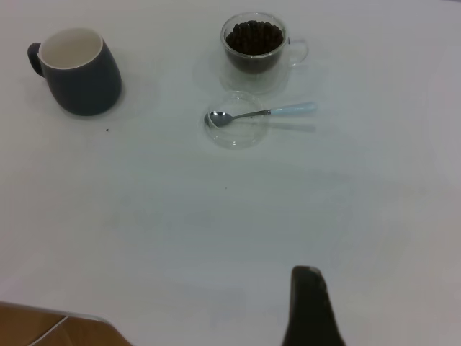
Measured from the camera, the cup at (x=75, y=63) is 545 mm away.
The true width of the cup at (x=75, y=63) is 88 mm.
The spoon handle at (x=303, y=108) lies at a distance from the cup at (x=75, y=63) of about 301 mm.
